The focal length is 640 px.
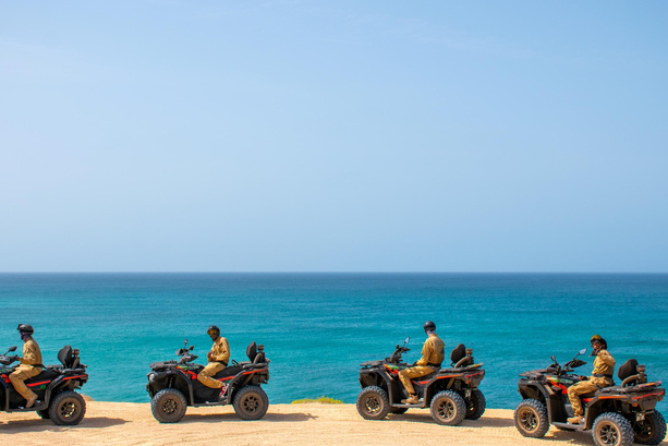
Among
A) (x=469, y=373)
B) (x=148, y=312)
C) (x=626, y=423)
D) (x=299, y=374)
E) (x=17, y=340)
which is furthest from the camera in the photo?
(x=148, y=312)

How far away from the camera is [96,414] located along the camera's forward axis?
1390 centimetres

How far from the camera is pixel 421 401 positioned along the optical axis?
42.8ft

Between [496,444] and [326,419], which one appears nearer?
[496,444]

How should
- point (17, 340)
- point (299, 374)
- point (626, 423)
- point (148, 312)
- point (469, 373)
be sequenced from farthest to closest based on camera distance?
point (148, 312) > point (17, 340) > point (299, 374) > point (469, 373) > point (626, 423)

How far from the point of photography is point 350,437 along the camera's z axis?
37.2ft

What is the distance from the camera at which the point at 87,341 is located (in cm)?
4692

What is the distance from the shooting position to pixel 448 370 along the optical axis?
12.8 meters

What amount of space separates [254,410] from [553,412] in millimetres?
5750

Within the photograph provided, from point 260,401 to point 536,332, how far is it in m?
47.9

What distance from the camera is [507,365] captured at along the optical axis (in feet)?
118

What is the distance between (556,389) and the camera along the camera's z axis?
11.5m

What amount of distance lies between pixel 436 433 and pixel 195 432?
4.38m

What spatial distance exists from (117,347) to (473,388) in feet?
116

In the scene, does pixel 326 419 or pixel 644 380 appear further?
pixel 326 419

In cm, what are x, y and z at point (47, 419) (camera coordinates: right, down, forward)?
(-564, 386, 1256)

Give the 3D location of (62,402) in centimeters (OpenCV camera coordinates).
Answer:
(-509, 338, 1197)

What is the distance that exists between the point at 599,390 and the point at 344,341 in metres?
37.5

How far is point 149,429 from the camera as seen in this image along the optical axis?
462 inches

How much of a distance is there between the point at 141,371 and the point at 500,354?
2185 centimetres

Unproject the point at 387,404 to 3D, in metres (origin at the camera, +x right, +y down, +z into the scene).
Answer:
(1.11, 3.77, 13.38)

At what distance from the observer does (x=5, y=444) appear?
10.3m

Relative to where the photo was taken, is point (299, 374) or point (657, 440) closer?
point (657, 440)
